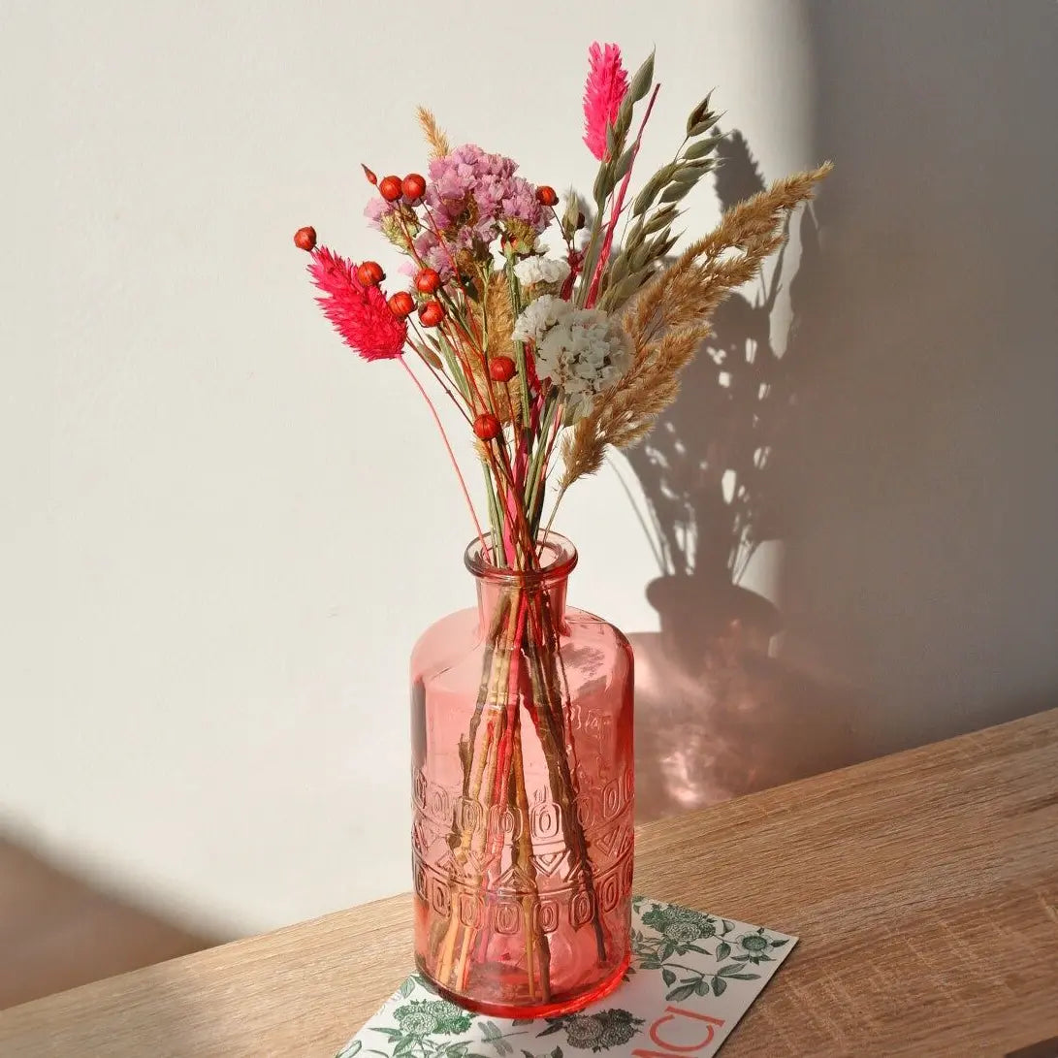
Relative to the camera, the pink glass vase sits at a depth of 66.6 centimetres.
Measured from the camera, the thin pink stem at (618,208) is 64.2 centimetres away.
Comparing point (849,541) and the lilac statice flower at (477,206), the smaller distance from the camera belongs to the lilac statice flower at (477,206).
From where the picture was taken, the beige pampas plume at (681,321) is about 66.6 centimetres away.
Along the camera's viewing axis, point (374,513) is 74.0 centimetres out.
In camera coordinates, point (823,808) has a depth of 81.3 centimetres.
